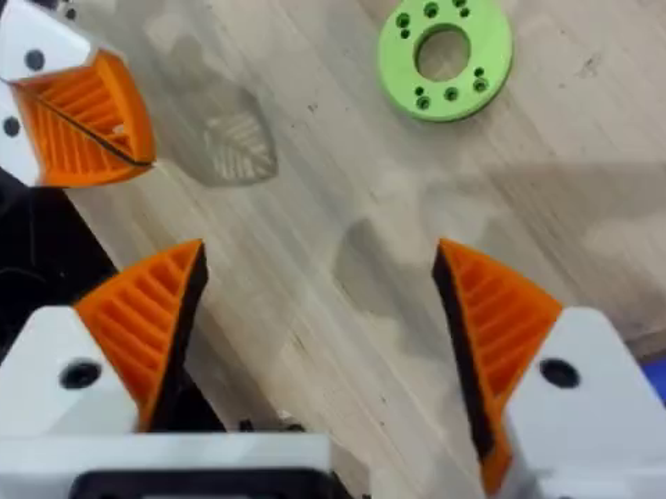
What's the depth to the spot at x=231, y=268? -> Depth: 0.43 m.
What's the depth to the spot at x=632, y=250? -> Depth: 0.35 m.
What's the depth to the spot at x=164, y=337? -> Depth: 0.14 m.
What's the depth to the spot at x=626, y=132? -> Depth: 0.34 m.
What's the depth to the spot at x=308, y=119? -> Depth: 0.40 m.
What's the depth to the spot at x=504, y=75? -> Depth: 0.34 m.
